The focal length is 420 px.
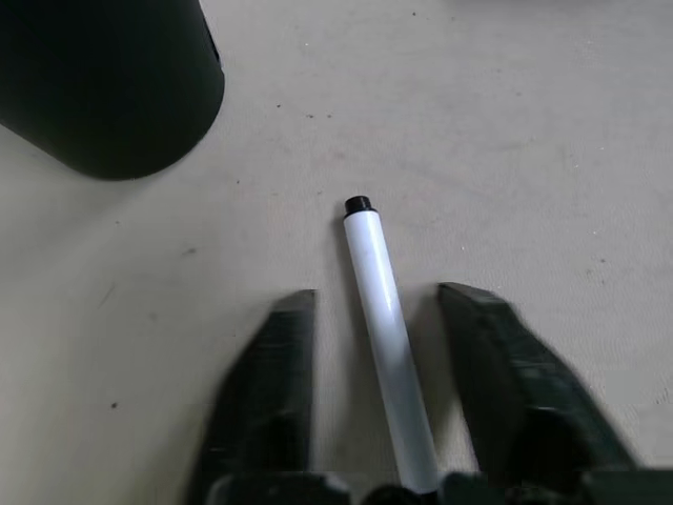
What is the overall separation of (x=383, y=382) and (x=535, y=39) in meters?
0.120

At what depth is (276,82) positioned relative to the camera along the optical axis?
13.5 centimetres

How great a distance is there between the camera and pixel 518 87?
0.423 ft

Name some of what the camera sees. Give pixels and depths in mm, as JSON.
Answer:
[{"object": "white marker", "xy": [382, 305], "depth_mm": 104}]

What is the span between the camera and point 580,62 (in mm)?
131

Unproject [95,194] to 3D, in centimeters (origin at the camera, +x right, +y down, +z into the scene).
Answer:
(-7.5, -1.9, 12.7)

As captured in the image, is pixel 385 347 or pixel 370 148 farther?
pixel 370 148

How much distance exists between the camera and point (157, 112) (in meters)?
0.114

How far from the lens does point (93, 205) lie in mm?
126

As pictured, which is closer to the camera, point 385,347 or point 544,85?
point 385,347

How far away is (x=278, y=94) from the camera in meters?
0.134

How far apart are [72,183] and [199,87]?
5.1 cm

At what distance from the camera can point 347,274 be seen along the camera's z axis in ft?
0.374

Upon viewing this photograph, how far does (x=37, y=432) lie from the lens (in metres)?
0.106

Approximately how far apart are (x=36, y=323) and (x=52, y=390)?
0.067 feet

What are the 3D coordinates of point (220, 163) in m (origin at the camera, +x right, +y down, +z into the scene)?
(-0.036, -0.028, 0.128)

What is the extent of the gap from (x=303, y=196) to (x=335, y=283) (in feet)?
0.093
